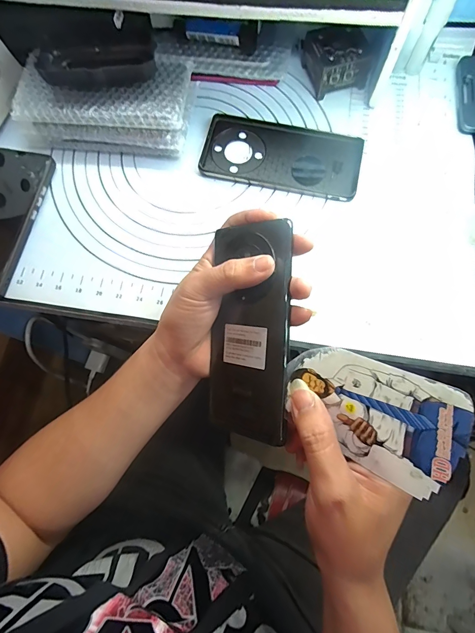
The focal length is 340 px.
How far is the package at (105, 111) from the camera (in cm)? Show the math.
Opposite edges: (13, 97), (188, 112)
Physical size ≈ 18.4 cm
Apparent size = √((188 - 13)² + (112 - 97)²) = 176 px
Distance from the camera = focal length · physical size / apparent size = 340 · 18.4 / 176 = 35.5 cm
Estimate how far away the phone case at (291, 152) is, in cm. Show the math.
Opposite edges: (203, 145), (359, 172)
Physical size ≈ 16.8 cm
Apparent size = √((359 - 203)² + (172 - 145)²) = 158 px
Distance from the camera = focal length · physical size / apparent size = 340 · 16.8 / 158 = 36.2 cm
